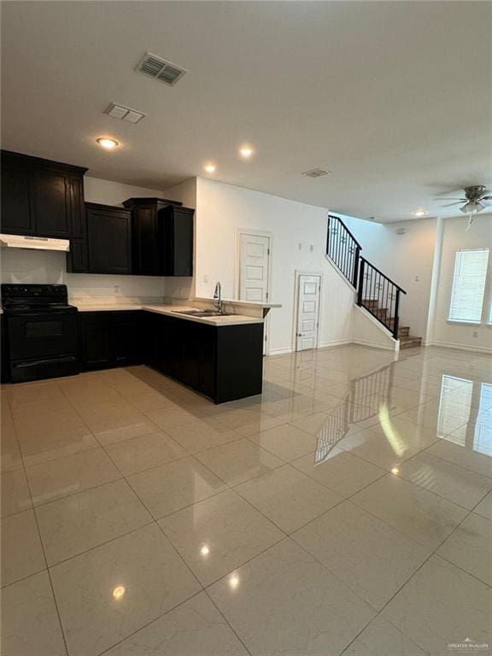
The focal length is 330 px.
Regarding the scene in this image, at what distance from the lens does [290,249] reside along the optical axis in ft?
21.3

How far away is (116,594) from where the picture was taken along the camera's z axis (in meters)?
1.45

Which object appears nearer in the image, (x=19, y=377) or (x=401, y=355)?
(x=19, y=377)

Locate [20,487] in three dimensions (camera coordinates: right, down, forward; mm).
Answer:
(-1497, 1055, 2168)

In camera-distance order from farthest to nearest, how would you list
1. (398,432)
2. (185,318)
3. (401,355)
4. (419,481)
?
(401,355)
(185,318)
(398,432)
(419,481)

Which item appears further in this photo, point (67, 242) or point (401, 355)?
point (401, 355)

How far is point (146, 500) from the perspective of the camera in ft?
6.83

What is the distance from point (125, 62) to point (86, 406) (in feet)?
10.4

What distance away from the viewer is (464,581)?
158cm

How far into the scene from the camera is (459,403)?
159 inches

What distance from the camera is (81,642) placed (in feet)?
4.15

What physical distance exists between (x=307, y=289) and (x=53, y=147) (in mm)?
4858

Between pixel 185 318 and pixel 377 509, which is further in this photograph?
pixel 185 318

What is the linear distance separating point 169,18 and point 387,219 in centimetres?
722

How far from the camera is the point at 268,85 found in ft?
8.75

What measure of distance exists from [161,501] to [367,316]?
6.71m

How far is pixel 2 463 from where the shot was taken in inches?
96.0

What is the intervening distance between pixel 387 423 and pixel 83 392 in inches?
139

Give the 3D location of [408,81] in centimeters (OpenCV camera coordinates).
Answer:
(128, -194, 258)

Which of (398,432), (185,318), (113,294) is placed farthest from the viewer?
(113,294)

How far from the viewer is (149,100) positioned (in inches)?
115

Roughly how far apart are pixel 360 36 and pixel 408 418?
132 inches

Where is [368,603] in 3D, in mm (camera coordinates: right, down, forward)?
(541, 1217, 1445)
